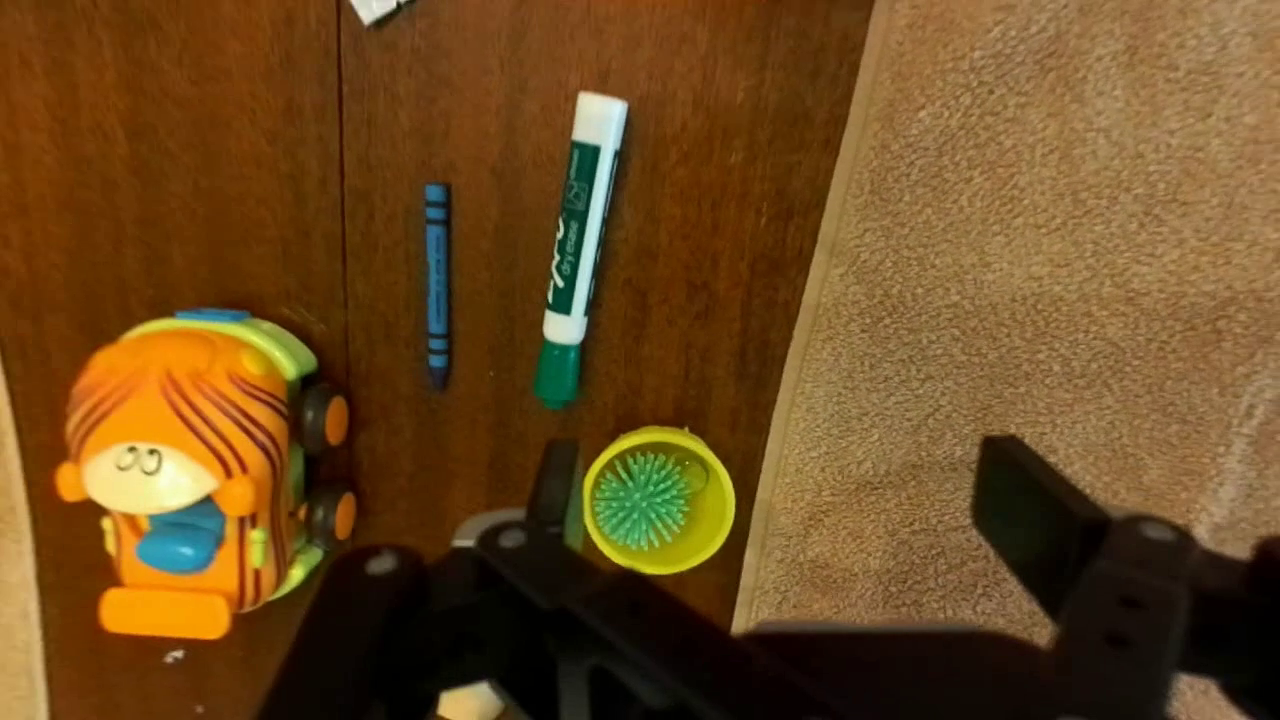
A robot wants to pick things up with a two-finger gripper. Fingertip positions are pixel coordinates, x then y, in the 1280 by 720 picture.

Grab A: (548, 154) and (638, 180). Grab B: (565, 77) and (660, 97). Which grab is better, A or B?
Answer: A

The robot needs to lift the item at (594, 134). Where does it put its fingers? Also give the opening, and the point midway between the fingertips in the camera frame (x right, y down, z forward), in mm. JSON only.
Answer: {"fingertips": [[529, 249], [626, 270]], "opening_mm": 39, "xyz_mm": [-26, -41, 290]}

